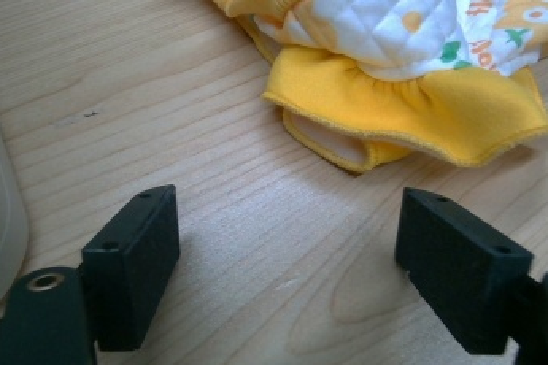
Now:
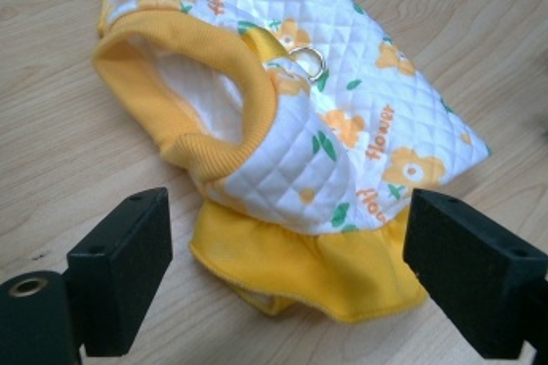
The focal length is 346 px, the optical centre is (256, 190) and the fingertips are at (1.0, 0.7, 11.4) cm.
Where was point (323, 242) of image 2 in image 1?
[431, 79]
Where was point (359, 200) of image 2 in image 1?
[468, 49]
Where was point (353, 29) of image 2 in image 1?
out of view
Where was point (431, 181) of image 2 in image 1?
out of view
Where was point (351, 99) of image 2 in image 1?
out of view
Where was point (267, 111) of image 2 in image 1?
out of view
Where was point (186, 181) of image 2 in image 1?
[252, 49]
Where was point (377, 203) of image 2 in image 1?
[490, 53]
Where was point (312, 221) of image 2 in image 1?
[416, 55]
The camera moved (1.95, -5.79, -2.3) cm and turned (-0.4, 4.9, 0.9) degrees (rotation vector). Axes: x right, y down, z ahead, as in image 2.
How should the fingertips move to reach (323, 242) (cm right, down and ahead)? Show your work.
In image 1: (431, 79)
Lens distortion: small
With the camera's turn undone = (431, 79) rotated by (0.4, -4.9, -0.9) degrees = (394, 78)
Shift in y = 78 − 242 = -164 px
Pixels from centre = 78 − 190 = -112 px
Depth = (focal length × move down − pixels from centre × move ahead) / shift = (346 × (-5.79) − (-112) × (-2.3)) / (-164) = (-2003.34 − 257.6) / (-164) = -2260.94 / (-164) = 13.8 cm
Right of the camera = (x − centre x) × depth / focal length = (323 − 256) × 13.8 / 346 = 2.7 cm
Down from the camera = (y − centre y) × depth / focal length = (242 − 190) × 13.8 / 346 = 2.1 cm
From the fingertips = (right, down, depth) − fingertips = (2.7, 2.1, 13.8) − (1.0, 0.7, 11.4) = (1.7, 1.4, 2.4) cm
Between the fingers? no
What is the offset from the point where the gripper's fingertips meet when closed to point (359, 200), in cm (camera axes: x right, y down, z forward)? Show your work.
In image 1: (468, 49)
Lens distortion: small
With the camera's turn undone = (468, 49) rotated by (0.4, -4.9, -0.9) degrees = (428, 50)
Shift in y = 50 − 200 = -150 px
Pixels from centre = 50 − 190 = -140 px
Depth = (focal length × move down − pixels from centre × move ahead) / shift = (346 × (-5.79) − (-140) × (-2.3)) / (-150) = (-2003.34 − 322) / (-150) = -2325.34 / (-150) = 15.5 cm
Right of the camera = (x − centre x) × depth / focal length = (359 − 256) × 15.5 / 346 = 4.6 cm
Down from the camera = (y − centre y) × depth / focal length = (200 − 190) × 15.5 / 346 = 0.4 cm
From the fingertips = (right, down, depth) − fingertips = (4.6, 0.4, 15.5) − (1.0, 0.7, 11.4) = (3.6, -0.3, 4.1) cm
Between the fingers? no
